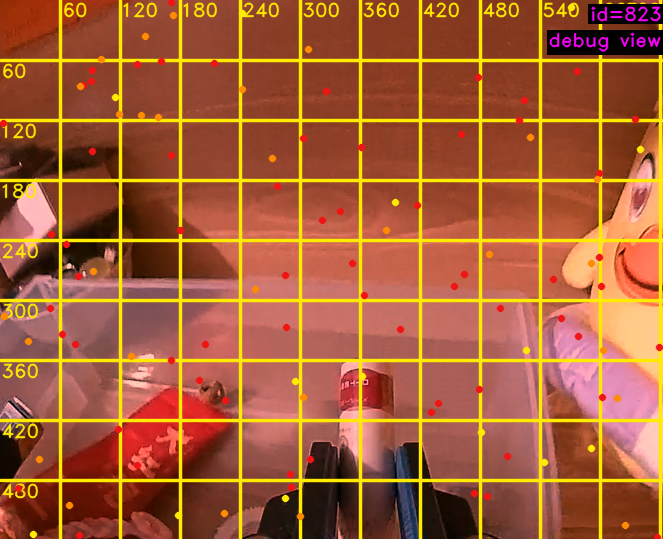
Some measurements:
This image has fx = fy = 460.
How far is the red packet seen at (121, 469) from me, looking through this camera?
It's roughly 195 mm from the lens.

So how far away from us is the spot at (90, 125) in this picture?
Close to 287 mm.

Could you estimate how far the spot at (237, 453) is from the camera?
212 mm.

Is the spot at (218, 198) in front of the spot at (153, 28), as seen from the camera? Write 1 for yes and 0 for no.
0

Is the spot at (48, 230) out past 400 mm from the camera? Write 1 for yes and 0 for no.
0

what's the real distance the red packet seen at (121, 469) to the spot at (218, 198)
The distance is about 178 mm.

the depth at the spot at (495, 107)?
Depth: 227 mm.

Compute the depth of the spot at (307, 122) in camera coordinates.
Around 258 mm.

